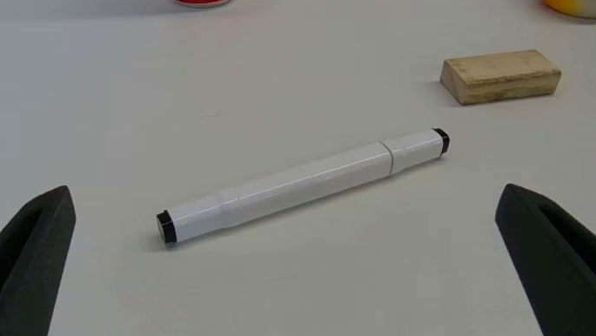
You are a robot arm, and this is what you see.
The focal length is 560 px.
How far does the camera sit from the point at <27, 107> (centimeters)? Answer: 33.7 centimeters
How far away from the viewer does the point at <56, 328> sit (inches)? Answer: 8.2 inches
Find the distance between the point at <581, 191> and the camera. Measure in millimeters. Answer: 287 millimeters
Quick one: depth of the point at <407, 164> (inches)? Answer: 11.5 inches
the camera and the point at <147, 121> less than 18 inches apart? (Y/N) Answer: Y
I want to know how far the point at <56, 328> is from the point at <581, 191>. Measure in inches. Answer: 9.9 inches
